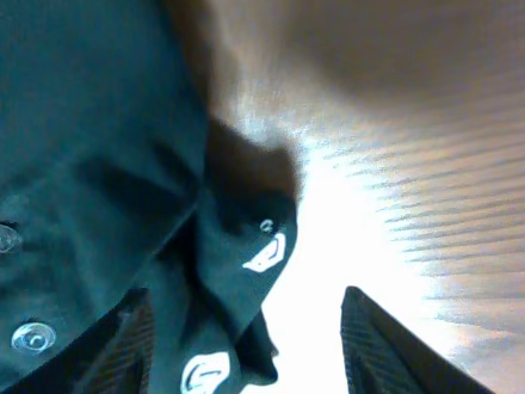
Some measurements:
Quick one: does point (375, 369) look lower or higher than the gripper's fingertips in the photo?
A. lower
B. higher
A. lower
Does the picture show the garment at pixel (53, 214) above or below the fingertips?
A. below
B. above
B. above
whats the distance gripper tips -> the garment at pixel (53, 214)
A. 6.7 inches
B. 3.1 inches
B. 3.1 inches
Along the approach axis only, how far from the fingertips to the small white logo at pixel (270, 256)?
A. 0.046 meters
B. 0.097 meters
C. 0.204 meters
A. 0.046 meters
